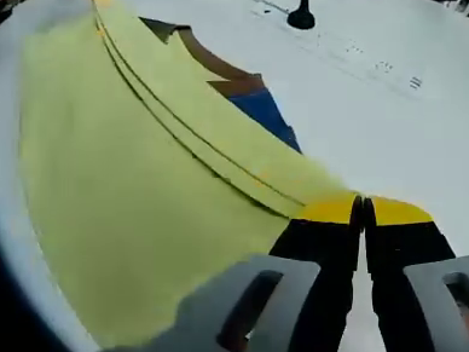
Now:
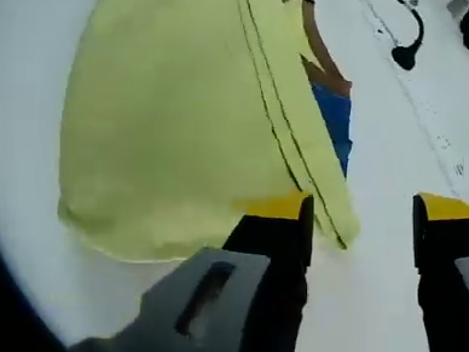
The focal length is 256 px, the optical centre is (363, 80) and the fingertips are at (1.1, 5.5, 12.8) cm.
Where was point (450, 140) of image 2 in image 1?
[390, 63]
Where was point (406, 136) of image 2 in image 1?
[343, 86]
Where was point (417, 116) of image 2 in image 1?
[343, 62]
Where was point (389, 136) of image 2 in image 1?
[326, 96]
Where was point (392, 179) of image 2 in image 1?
[350, 131]
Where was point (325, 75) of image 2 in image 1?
[233, 83]
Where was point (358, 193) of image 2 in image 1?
[325, 157]
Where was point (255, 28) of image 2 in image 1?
[146, 88]
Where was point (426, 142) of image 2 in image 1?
[365, 79]
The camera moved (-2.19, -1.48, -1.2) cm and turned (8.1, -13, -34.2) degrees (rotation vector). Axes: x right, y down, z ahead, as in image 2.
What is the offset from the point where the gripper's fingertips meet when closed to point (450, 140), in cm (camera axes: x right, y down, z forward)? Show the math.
In image 1: (390, 63)
Lens distortion: small
With the camera's turn undone = (390, 63) rotated by (-8.1, 13, 34.2) degrees = (443, 134)
Disparity in x = 443 - 450 = -7 px, too small to triangulate
Depth ~ 31.6 cm
Right of the camera ~ 11.4 cm
Down from the camera ~ 8.0 cm
Offset = (right, down, depth) - fingertips = (11.4, 8.0, 31.6) - (1.1, 5.5, 12.8) = (10.3, 2.5, 18.8) cm
Between the fingers? no
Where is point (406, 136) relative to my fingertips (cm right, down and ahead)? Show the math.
In image 1: (343, 86)
Lens distortion: too large to triangulate
Depth ~ 26.2 cm
Right of the camera ~ 4.6 cm
Down from the camera ~ 5.9 cm
Offset = (right, down, depth) - fingertips = (4.6, 5.9, 26.2) - (1.1, 5.5, 12.8) = (3.5, 0.4, 13.4) cm
Between the fingers? no
